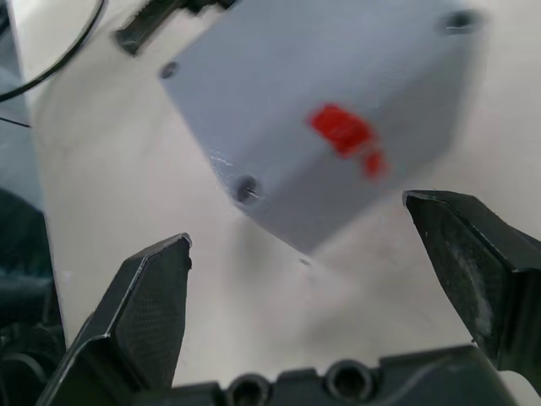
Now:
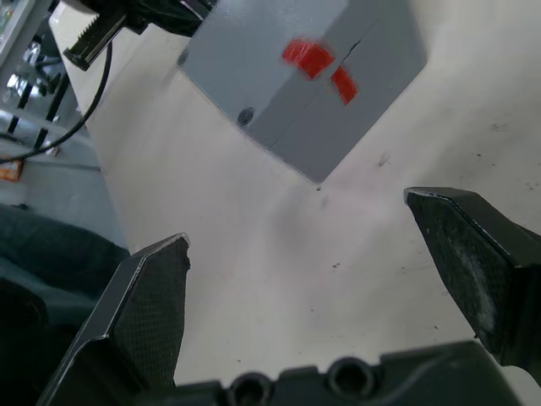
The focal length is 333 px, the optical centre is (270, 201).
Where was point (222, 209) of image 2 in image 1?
hidden
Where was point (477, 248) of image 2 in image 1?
on the gripper
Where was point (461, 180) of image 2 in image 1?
hidden
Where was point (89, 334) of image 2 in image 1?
on the gripper
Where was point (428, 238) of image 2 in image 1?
on the gripper
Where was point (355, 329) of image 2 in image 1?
out of view
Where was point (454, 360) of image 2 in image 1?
on the gripper
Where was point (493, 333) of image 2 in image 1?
on the gripper
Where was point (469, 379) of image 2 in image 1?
on the gripper
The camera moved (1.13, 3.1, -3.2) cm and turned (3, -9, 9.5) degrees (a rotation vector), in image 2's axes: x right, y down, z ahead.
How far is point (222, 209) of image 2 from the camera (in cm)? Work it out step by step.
Same point in image 1: hidden, so can't triangulate
Depth ≈ 16.6 cm
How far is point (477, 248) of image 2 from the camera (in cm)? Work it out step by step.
Same point in image 1: it moves with the camera, so can't triangulate
Depth ≈ 7.0 cm
